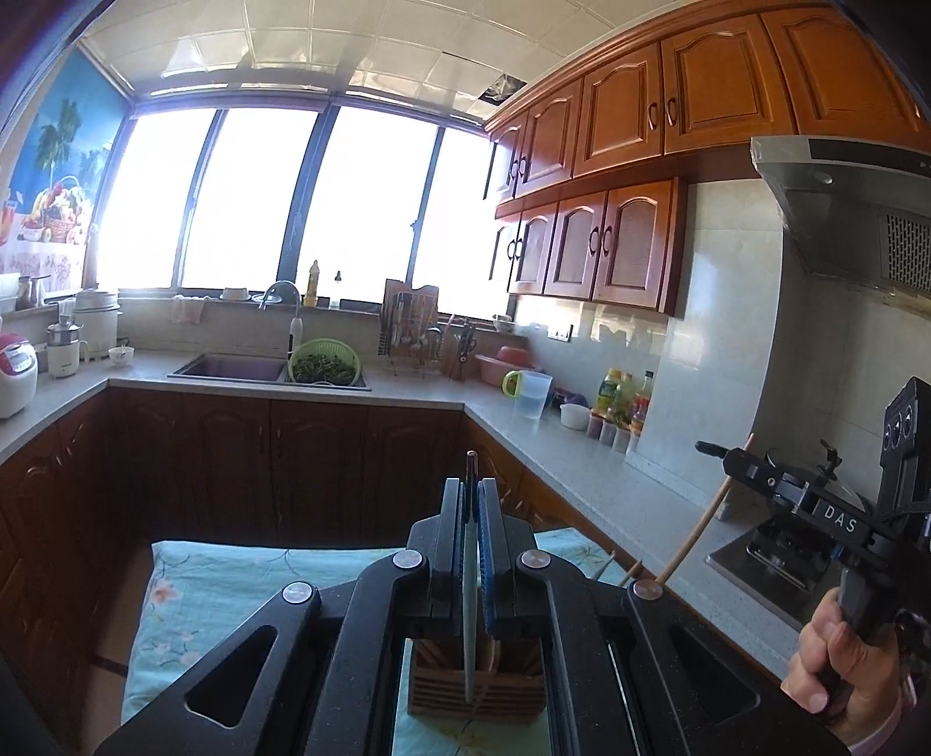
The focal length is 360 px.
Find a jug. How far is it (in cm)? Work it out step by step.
Pixel: (531, 396)
Edge pixels: (502, 387), (546, 399)
Size in pixels = sqrt((546 - 502)^2 + (399 - 387)^2) = 46 px
Actual size ≈ 17.7 cm
Distance = focal length * actual size / size in pixels = 360 * 17.7 / 46 = 138.5 cm
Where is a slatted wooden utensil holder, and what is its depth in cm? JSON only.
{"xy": [442, 691], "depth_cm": 24.9}
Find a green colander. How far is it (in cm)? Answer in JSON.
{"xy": [324, 362], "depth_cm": 140.4}
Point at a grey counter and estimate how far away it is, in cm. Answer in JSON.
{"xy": [582, 459], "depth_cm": 99.7}
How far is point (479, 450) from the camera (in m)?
1.252
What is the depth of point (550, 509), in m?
0.859
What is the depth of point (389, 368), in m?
1.661
